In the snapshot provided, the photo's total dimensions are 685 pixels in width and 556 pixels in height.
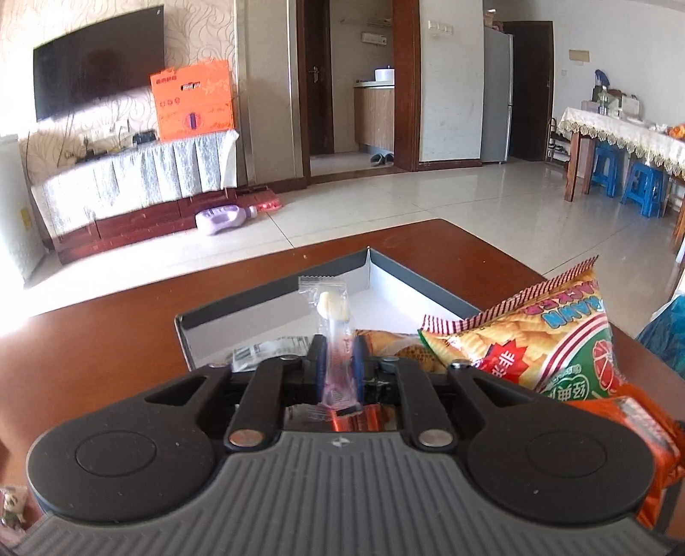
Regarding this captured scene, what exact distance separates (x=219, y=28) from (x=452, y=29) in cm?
194.1

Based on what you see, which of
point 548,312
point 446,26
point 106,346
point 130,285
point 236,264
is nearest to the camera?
point 548,312

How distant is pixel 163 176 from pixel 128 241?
0.429m

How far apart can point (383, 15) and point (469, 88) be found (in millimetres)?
1556

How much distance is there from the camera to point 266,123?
1915 millimetres

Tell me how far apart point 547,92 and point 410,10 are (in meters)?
2.510

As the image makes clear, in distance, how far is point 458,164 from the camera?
2811mm

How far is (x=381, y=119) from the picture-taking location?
2.985 meters

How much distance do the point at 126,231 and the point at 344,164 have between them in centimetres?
202.9

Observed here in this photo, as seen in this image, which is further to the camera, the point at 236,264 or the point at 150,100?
the point at 150,100

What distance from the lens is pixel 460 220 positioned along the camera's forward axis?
1.651 metres

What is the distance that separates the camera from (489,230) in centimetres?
153.7

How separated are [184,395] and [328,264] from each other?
0.197 meters

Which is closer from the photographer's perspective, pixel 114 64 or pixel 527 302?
pixel 527 302

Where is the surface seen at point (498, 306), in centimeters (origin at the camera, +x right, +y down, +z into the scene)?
(7.5, 1.8, 13.9)

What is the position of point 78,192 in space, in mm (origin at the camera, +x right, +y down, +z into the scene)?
(-1400, -404, 1224)

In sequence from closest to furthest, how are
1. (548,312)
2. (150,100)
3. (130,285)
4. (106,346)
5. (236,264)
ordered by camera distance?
(548,312) < (106,346) < (236,264) < (130,285) < (150,100)

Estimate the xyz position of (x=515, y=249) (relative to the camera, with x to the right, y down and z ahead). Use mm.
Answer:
(817, -90, 1347)

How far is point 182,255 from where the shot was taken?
137.3 cm

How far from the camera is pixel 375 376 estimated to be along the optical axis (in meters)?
0.102

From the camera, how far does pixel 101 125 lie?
1425 mm

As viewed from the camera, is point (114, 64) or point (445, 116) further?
point (445, 116)

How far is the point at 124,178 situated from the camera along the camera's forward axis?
1.325m
